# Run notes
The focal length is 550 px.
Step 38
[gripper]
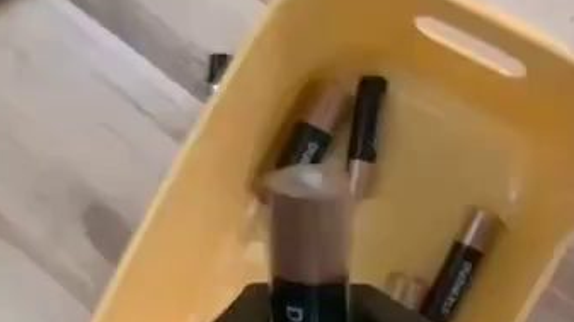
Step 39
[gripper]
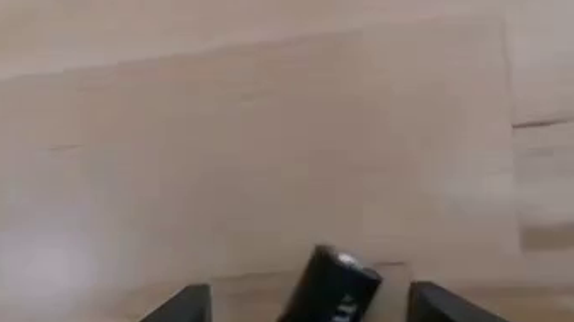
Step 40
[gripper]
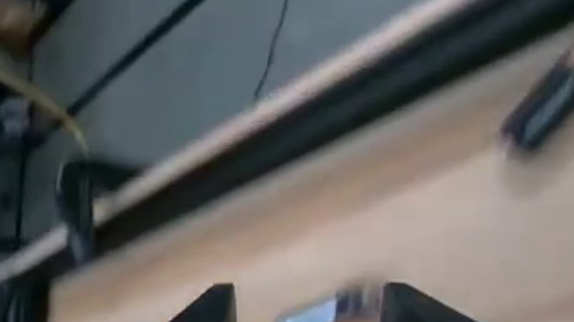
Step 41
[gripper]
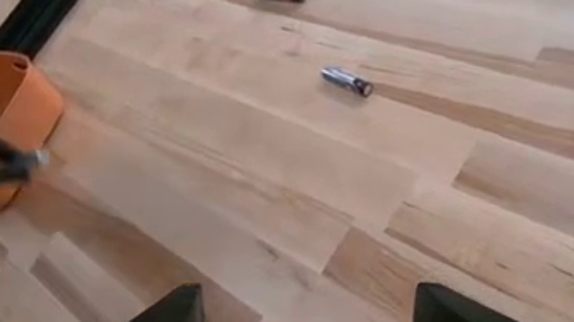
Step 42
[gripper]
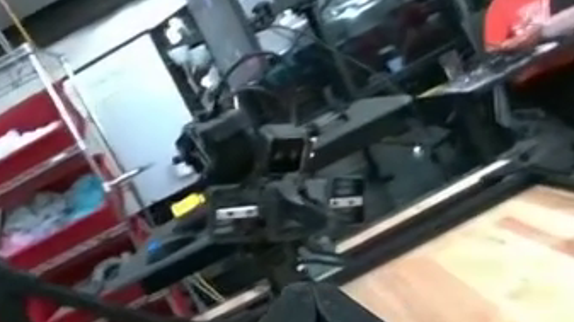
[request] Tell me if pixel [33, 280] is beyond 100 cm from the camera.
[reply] No
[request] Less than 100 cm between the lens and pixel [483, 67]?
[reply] No
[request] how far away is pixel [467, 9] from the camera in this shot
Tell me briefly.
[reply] Roughly 347.3 cm.
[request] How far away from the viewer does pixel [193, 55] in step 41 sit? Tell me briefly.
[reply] It's 52.9 cm away.
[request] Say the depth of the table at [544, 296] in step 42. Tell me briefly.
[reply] The camera is 49.7 cm from the table at [544, 296] in step 42.
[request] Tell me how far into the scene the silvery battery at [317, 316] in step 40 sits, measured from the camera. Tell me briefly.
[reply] Approximately 23.2 cm.
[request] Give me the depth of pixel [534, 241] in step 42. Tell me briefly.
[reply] It's 61.2 cm away.
